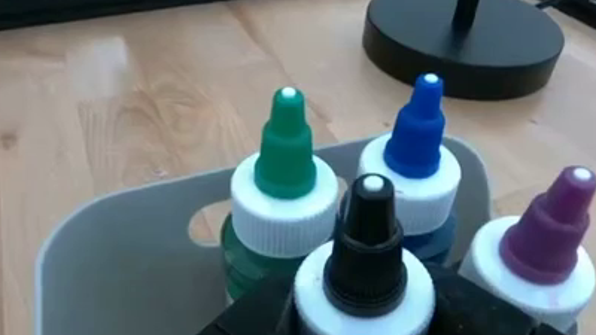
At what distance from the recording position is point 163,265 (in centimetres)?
15.6

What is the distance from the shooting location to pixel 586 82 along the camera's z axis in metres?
0.369

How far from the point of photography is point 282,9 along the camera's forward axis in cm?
44.7

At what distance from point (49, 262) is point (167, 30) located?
31.4 cm

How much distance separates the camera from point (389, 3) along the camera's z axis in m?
0.398

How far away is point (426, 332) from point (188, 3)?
414mm

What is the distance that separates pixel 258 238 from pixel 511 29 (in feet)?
1.094

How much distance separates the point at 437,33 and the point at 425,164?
26.9 cm

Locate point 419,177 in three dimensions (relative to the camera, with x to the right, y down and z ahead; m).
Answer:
(0.031, 0.003, 0.123)

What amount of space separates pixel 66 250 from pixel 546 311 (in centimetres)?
11.9

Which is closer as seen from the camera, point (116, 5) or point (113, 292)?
point (113, 292)

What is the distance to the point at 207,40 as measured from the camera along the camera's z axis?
0.393m

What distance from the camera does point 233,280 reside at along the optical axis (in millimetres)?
130

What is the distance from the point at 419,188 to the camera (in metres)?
0.121

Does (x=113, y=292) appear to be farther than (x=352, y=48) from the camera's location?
No

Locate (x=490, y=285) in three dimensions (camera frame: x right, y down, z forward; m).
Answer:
(0.041, 0.025, 0.101)

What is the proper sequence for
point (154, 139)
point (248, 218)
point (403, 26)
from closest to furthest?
point (248, 218) < point (154, 139) < point (403, 26)

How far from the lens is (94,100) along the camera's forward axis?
324 mm

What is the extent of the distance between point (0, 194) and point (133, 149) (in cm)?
7.1

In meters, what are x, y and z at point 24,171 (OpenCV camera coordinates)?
(-0.149, 0.003, 0.268)

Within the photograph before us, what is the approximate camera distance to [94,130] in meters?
0.300

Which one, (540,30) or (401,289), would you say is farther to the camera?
(540,30)

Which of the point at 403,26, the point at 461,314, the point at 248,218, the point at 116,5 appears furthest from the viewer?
the point at 116,5
